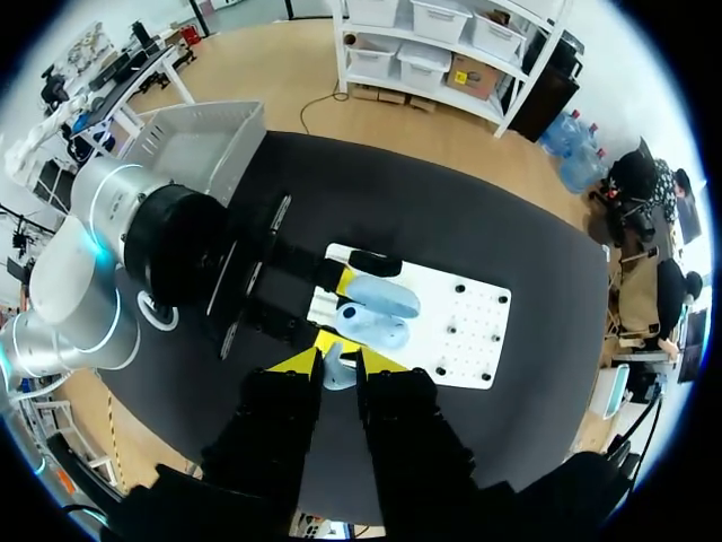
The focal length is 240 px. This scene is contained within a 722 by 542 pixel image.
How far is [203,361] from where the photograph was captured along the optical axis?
30.7cm

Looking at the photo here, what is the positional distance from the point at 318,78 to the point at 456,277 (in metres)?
1.889

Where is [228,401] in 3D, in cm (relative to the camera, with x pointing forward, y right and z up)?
(29.3, -18.4, -21.5)

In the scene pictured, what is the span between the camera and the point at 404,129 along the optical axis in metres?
1.295

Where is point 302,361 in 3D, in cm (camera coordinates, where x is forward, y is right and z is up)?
(9.0, -1.8, -4.0)

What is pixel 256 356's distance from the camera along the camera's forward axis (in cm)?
30.9

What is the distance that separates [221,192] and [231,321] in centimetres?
26.6

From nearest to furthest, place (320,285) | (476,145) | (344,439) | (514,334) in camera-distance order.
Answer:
1. (320,285)
2. (344,439)
3. (514,334)
4. (476,145)

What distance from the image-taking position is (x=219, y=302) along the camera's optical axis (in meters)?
0.148

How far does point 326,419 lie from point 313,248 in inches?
9.90

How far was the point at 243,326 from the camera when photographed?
0.319m

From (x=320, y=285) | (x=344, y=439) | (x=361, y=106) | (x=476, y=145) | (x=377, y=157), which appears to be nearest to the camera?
(x=320, y=285)

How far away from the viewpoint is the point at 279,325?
0.502 feet

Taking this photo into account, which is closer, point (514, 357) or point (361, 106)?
point (514, 357)

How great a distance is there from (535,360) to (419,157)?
1236 millimetres

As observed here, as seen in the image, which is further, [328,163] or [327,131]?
[327,131]

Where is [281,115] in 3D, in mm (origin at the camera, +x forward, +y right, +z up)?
(1366, -447, 1011)

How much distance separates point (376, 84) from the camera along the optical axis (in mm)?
1243

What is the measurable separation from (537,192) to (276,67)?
2.327 meters

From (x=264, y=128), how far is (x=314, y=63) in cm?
185.1

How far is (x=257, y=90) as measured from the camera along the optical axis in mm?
1458

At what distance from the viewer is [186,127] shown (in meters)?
0.403

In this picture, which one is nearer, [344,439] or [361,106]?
[344,439]
